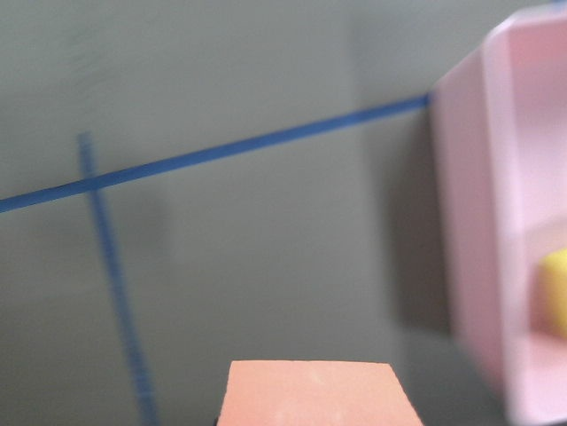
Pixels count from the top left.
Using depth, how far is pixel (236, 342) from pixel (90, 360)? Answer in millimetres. 121
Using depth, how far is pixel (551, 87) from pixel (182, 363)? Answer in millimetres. 379
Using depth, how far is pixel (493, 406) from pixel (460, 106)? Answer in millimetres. 262
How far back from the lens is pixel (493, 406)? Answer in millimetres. 360
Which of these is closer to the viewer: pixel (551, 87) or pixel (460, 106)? pixel (460, 106)
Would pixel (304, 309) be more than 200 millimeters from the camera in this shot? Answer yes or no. Yes.
